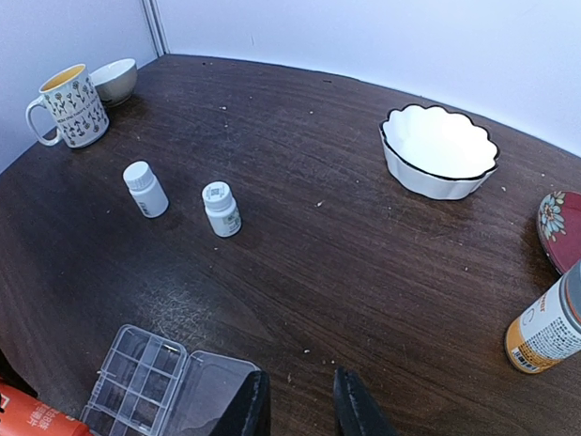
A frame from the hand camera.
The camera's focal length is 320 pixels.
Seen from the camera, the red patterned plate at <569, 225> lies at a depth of 10.6 inches.
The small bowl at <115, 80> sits 18.8 inches from the camera.
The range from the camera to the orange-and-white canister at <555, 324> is 5.8 inches.
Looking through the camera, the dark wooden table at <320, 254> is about 11.3 inches away.
